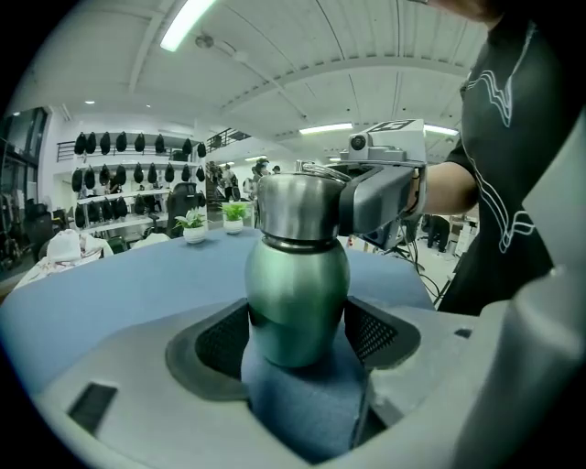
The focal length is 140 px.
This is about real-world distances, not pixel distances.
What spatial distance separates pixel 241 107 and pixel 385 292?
3.403 meters

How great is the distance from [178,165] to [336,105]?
308.4 centimetres

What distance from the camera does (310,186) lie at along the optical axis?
0.201 ft

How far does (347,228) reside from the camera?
0.067m

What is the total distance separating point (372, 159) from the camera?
0.125 m

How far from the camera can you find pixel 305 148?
4399mm

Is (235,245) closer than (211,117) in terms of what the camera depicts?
Yes

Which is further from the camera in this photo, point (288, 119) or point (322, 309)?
point (288, 119)

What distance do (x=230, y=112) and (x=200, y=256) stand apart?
3366 millimetres

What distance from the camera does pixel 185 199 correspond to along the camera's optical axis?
4.408ft

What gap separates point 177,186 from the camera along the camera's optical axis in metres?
1.242

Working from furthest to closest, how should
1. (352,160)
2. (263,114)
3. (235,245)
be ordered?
1. (263,114)
2. (235,245)
3. (352,160)

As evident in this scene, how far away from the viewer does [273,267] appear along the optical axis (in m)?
0.064

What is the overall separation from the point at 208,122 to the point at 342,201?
3.509 m

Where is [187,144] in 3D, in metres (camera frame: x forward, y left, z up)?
(1.564, 1.630, 1.322)

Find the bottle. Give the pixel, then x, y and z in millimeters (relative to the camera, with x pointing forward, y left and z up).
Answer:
(298, 275), at (62, -1, -20)

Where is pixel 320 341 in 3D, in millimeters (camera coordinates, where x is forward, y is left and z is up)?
(73, -16, -69)

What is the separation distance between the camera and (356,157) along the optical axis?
13.6cm
